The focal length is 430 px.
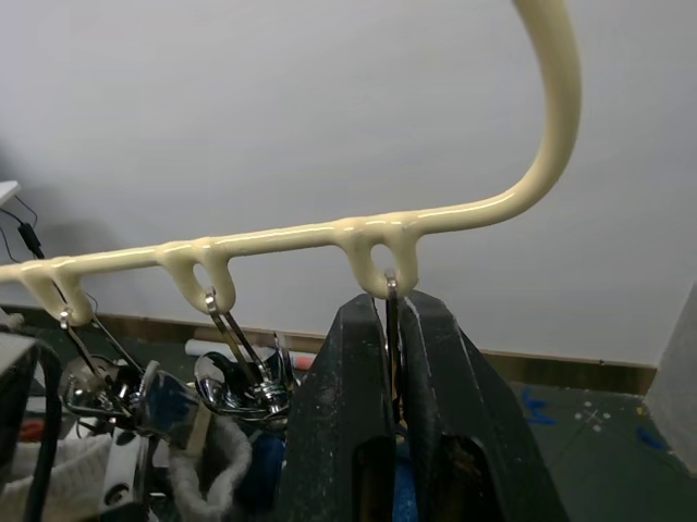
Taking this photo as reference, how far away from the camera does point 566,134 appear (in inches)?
2.85

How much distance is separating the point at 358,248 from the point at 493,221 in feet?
0.093

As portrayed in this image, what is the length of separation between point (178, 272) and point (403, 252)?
55 mm

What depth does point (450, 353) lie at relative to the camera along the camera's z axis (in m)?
0.071

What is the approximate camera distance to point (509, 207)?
0.084m

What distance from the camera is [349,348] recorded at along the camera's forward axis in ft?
0.244

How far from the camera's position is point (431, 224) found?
90 mm

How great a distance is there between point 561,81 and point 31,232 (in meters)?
1.063

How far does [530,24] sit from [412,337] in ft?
0.185

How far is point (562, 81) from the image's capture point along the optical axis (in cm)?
6.9

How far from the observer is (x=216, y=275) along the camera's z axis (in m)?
0.102

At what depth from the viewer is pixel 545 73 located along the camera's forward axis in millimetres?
70

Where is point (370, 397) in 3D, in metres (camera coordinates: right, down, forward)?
(0.003, 0.021, 0.064)

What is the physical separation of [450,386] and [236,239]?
2.39 inches

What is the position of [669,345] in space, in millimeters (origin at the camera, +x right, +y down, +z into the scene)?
(654, 176, 862)

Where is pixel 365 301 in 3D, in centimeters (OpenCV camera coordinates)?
(0.3, 0.9, 8.8)

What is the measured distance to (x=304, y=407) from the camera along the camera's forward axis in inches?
2.59
